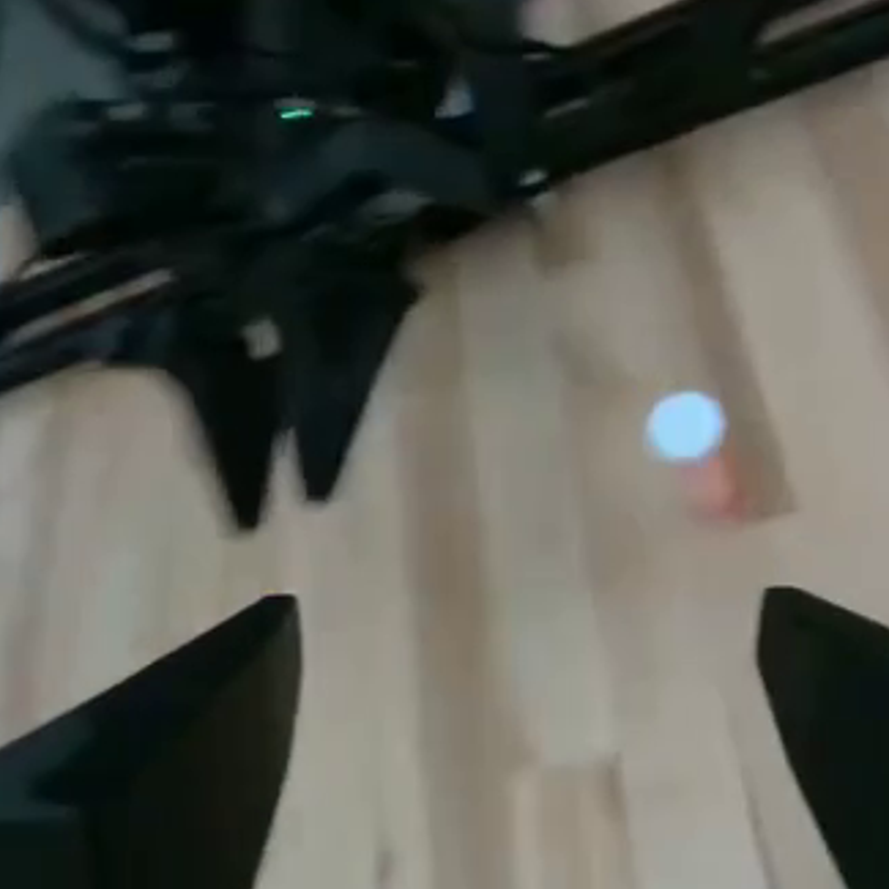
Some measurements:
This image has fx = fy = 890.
fingertips to the white-capped orange bottle: 23 cm
